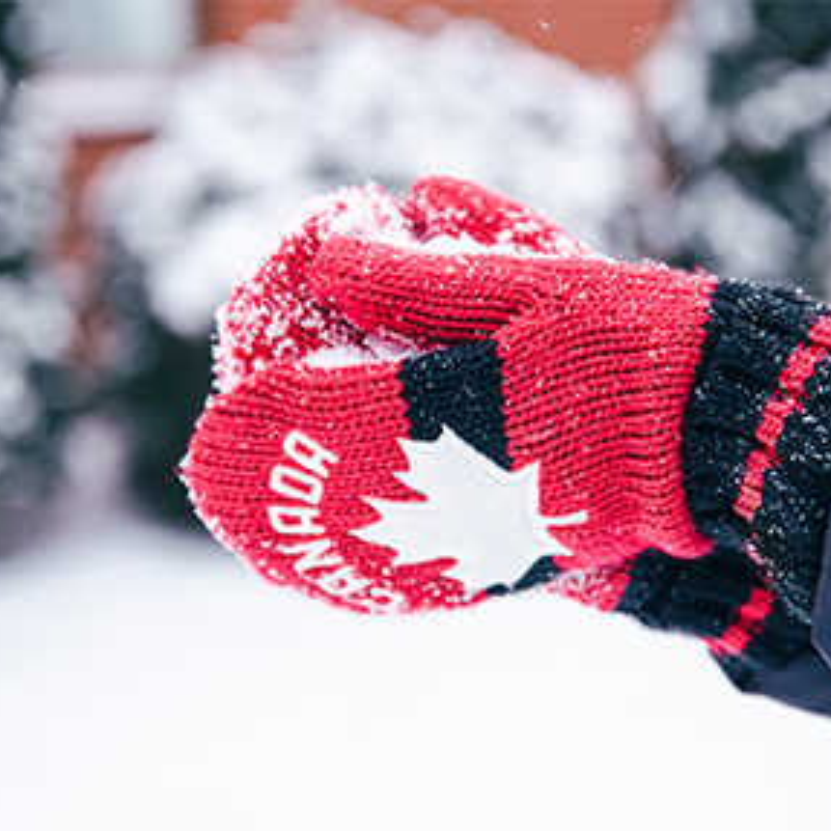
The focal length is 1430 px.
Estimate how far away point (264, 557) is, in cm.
52.5
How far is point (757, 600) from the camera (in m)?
0.543
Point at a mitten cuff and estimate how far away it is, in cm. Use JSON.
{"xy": [786, 424], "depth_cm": 45.8}
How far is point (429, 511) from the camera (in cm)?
51.0
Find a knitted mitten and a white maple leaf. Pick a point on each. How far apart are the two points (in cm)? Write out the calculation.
Knitted mitten: at (554, 441), depth ≈ 49.2 cm
White maple leaf: at (467, 516), depth ≈ 51.1 cm
Difference across the image ≈ 4.0 cm
Depth difference = 51.1 − 49.2 = 1.9 cm
Distance = √(difference across the image² + depth difference²) = √(4.0² + 1.9²) = 4.4 cm
